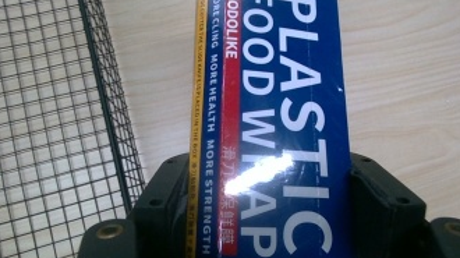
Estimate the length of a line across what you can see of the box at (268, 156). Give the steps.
True span ≈ 4.7 cm
Opposite edges: (190, 156), (349, 156)
Span in pixels = 349 − 190 = 159 px
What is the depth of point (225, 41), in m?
0.093
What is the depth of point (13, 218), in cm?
23.6
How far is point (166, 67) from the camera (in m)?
0.264
